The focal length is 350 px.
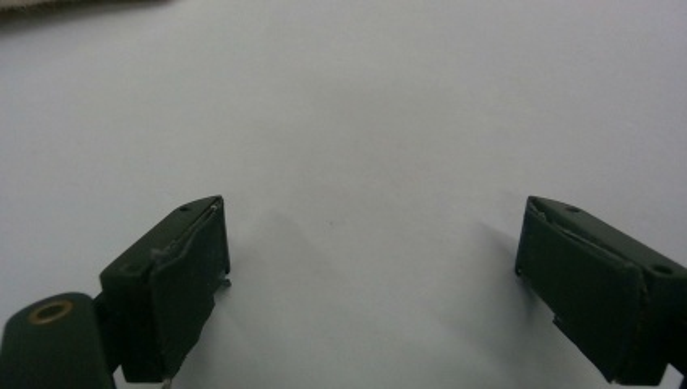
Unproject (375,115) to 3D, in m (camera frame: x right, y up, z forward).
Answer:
(0.012, 0.028, 0.128)

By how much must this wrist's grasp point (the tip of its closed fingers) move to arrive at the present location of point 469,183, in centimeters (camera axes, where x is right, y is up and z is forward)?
(3.3, 1.0, 0.4)

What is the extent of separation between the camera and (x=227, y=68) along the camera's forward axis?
0.139 metres

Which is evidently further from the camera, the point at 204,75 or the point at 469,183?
the point at 204,75

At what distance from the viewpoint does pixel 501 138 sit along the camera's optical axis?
12.5 centimetres

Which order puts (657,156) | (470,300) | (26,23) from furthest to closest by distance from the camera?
(26,23) → (657,156) → (470,300)

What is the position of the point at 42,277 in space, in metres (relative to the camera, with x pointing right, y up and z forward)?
(-0.087, -0.024, 0.101)

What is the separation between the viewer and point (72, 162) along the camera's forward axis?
0.119 meters

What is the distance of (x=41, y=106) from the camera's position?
0.429 ft

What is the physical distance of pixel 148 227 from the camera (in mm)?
108

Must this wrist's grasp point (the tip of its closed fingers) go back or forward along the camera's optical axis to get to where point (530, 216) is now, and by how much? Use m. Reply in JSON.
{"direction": "back", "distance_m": 0.028}

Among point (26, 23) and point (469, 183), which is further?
point (26, 23)

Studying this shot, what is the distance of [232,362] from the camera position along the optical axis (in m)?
0.091

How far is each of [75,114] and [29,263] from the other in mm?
57

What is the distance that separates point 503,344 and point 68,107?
0.546 feet

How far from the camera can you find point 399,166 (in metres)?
0.118

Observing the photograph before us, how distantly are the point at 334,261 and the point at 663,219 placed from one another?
10.6 centimetres

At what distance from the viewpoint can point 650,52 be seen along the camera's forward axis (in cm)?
14.9

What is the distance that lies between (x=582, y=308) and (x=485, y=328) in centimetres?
3.1

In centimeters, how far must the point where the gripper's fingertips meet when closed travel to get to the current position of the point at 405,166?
2.1

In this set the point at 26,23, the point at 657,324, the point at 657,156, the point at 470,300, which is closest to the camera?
the point at 657,324

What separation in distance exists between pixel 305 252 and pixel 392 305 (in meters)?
0.029

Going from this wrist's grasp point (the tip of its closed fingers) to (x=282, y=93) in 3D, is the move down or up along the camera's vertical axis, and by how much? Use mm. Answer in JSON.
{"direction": "up", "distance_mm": 45}

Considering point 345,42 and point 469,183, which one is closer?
point 469,183

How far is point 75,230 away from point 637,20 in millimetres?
240

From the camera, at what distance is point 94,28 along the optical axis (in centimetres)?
15.2

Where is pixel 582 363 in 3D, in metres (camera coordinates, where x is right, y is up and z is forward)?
(0.062, -0.044, 0.090)
